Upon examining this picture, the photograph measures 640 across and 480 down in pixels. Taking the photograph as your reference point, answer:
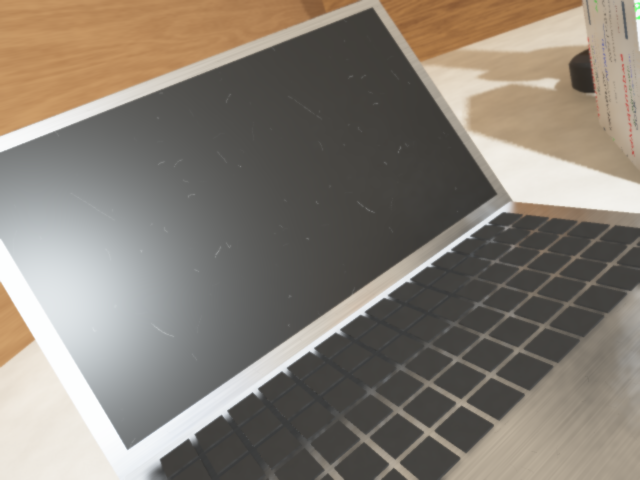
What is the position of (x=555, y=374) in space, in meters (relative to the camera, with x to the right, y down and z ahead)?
(0.095, 0.054, 0.191)

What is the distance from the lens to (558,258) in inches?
10.21

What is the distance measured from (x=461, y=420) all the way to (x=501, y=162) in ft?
1.075

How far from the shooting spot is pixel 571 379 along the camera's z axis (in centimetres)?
18.6

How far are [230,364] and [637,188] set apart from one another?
0.953ft

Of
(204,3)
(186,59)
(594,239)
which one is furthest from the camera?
(204,3)

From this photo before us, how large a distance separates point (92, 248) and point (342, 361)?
0.475 ft

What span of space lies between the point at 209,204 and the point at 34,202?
8.9cm

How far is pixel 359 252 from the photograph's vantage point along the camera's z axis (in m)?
0.297

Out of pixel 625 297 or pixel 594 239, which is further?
pixel 594 239

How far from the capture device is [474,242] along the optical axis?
308 mm

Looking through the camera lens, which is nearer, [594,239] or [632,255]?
[632,255]

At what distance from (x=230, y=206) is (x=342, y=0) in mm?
3292

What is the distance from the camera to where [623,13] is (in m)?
0.297

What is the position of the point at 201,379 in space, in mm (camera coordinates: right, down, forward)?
(-63, 74, 250)

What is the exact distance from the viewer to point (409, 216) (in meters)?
0.315

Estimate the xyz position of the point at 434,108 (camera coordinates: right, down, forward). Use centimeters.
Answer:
(8.3, -9.6, 34.5)

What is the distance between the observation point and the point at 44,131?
25.8 centimetres

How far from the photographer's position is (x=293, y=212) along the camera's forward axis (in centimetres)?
29.1

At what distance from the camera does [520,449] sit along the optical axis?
0.548 feet

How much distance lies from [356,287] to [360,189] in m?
0.065

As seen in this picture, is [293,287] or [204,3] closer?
[293,287]

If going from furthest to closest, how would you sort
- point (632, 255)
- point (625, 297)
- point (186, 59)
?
point (186, 59) → point (632, 255) → point (625, 297)
